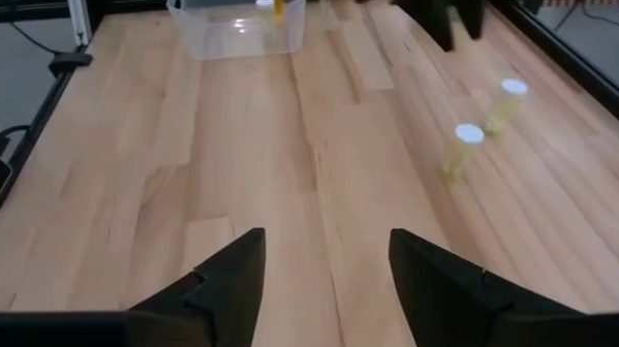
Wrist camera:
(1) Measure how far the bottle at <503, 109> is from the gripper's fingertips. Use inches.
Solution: 14.2
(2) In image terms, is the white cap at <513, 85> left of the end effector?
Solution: No.
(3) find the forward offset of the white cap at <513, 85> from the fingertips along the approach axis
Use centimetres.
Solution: 28.1
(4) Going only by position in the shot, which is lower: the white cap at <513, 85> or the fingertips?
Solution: The fingertips.
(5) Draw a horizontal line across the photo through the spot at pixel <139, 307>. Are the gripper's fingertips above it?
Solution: Yes.
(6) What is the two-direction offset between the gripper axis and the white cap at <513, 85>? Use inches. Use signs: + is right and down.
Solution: 8.7, -1.2
